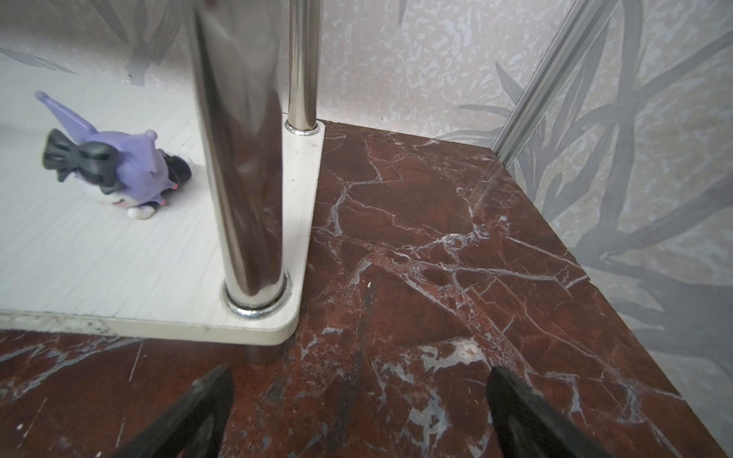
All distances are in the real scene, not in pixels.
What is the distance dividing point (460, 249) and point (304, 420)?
7.89 inches

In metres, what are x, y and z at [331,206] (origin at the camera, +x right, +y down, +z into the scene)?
(-0.026, -0.023, 0.271)

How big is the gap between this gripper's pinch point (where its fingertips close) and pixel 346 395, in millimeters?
78

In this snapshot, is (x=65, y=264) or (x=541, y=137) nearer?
(x=65, y=264)

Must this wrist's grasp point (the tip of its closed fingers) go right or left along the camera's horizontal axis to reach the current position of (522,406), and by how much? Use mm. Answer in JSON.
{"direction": "right", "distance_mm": 49}

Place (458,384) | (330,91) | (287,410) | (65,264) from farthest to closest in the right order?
(330,91) → (458,384) → (287,410) → (65,264)

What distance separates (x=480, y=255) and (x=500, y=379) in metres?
0.199

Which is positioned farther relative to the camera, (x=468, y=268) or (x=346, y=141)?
(x=346, y=141)

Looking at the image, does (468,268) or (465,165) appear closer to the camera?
(468,268)

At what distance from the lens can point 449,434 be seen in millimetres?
156

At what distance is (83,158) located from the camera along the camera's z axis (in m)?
0.106

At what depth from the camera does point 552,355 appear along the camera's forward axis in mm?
205

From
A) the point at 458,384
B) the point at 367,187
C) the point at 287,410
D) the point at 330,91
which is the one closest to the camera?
the point at 287,410

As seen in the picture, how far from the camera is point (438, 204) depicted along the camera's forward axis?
1.021ft

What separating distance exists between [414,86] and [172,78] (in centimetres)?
36.5

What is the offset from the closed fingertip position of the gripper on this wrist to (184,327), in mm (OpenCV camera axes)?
(-71, -13, 14)

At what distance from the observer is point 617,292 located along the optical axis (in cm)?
29.8

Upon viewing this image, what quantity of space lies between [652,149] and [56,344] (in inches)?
20.91

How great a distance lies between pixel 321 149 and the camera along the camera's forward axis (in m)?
0.217

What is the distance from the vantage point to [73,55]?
1.172 ft

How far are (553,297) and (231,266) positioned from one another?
282 mm

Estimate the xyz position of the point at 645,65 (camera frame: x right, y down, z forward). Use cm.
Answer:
(32.7, -17.6, 29.3)

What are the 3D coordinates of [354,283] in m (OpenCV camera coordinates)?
(-0.002, 0.041, 0.214)

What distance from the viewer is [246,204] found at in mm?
77

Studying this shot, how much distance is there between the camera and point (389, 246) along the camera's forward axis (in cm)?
24.9

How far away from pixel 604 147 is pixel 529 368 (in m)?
0.299

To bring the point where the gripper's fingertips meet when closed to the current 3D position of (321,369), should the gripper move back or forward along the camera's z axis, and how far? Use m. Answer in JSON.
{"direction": "forward", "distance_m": 0.071}
